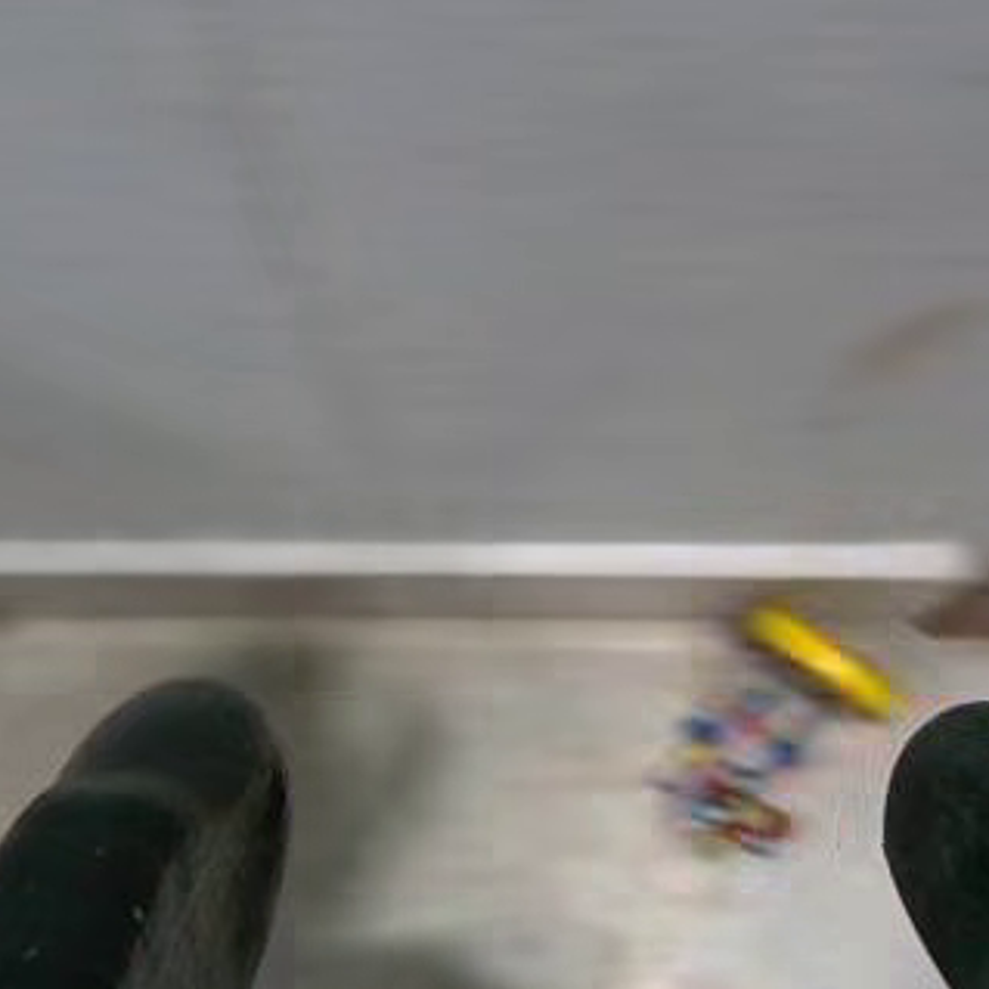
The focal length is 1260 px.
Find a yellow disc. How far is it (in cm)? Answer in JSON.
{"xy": [779, 630], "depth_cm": 60.3}
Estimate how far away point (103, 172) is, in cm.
29.0
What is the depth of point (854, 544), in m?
0.59
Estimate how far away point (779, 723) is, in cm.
67.0
